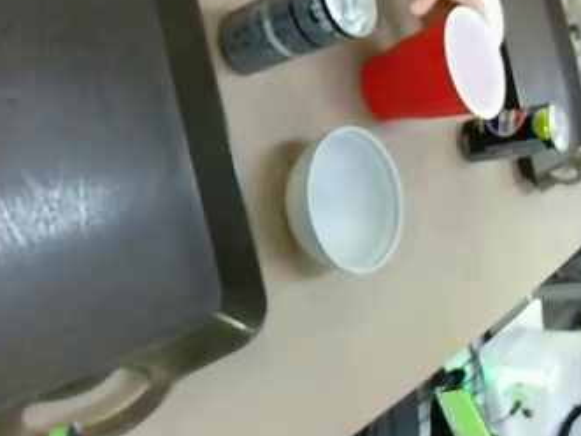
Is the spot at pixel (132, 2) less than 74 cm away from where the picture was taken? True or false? True.
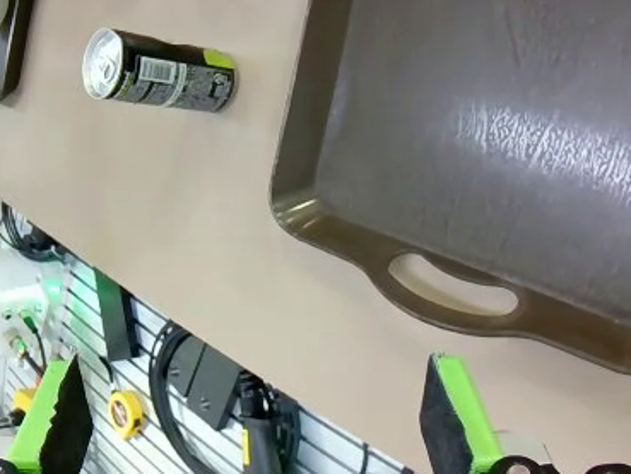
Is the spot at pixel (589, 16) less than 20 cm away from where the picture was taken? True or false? False.
